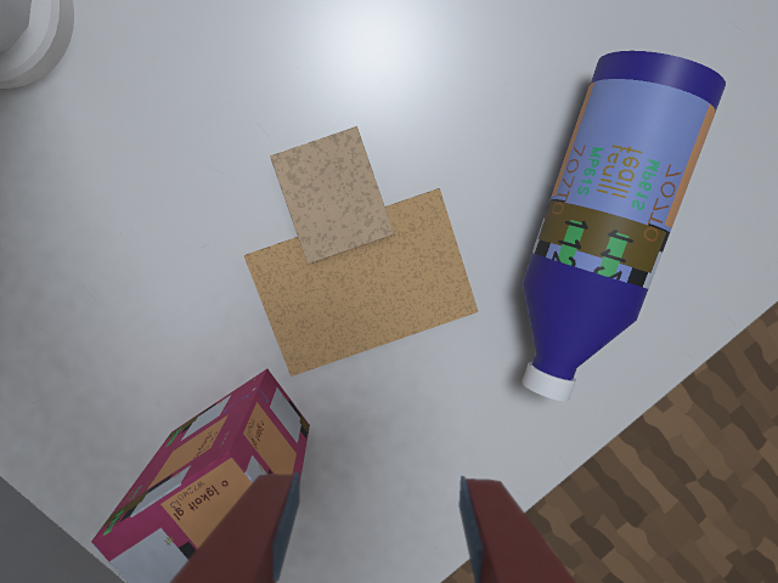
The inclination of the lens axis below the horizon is 79°.
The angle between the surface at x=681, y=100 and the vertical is 90°.
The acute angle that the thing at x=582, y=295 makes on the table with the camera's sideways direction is 73°.
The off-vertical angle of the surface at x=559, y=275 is 42°.
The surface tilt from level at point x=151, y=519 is 0°.
